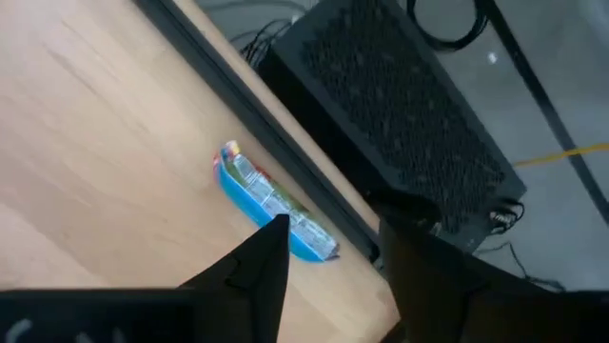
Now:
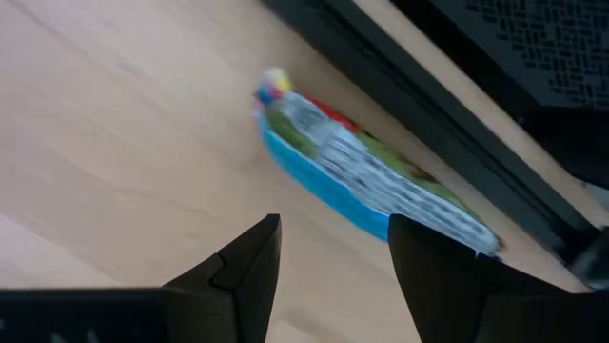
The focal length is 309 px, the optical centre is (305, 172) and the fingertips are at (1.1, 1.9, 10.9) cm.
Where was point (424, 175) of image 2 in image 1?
[302, 207]
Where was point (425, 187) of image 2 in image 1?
[303, 213]
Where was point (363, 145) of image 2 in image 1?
[272, 187]
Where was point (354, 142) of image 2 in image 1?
[267, 184]
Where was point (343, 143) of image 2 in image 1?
[262, 184]
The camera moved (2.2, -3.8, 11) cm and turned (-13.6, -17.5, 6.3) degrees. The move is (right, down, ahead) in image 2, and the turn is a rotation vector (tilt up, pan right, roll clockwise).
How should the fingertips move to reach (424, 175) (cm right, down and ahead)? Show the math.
In image 1: (302, 207)
Lens distortion: small
Corrected for the turn = (302, 207) rotated by (13.6, 17.5, -6.3) degrees = (399, 127)
Shift in y = 127 - 175 = -48 px
Pixels from centre = 127 - 172 = -45 px
Depth = (focal length * move down - pixels from centre * move ahead) / shift = (309 * (-3.8) - (-45) * 11) / (-48) = (-1174.2 - (-495)) / (-48) = -679.2 / (-48) = 14.2 cm
Right of the camera = (x - centre x) * depth / focal length = (424 - 305) * 14.2 / 309 = 5.5 cm
Down from the camera = (y - centre y) * depth / focal length = (175 - 172) * 14.2 / 309 = 0.1 cm
From the fingertips = (right, down, depth) - fingertips = (5.5, 0.1, 14.2) - (1.1, 1.9, 10.9) = (4.4, -1.8, 3.3) cm
Is that point where the fingertips would close? no
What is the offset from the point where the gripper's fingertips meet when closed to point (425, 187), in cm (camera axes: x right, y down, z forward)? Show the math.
In image 1: (303, 213)
Lens distortion: small
Corrected for the turn = (303, 213) rotated by (13.6, 17.5, -6.3) degrees = (401, 134)
Shift in y = 134 - 187 = -53 px
Pixels from centre = 134 - 172 = -38 px
Depth = (focal length * move down - pixels from centre * move ahead) / shift = (309 * (-3.8) - (-38) * 11) / (-53) = (-1174.2 - (-418)) / (-53) = -756.2 / (-53) = 14.3 cm
Right of the camera = (x - centre x) * depth / focal length = (425 - 305) * 14.3 / 309 = 5.6 cm
Down from the camera = (y - centre y) * depth / focal length = (187 - 172) * 14.3 / 309 = 0.7 cm
From the fingertips = (right, down, depth) - fingertips = (5.6, 0.7, 14.3) - (1.1, 1.9, 10.9) = (4.5, -1.2, 3.4) cm
Is that point where the fingertips would close? no
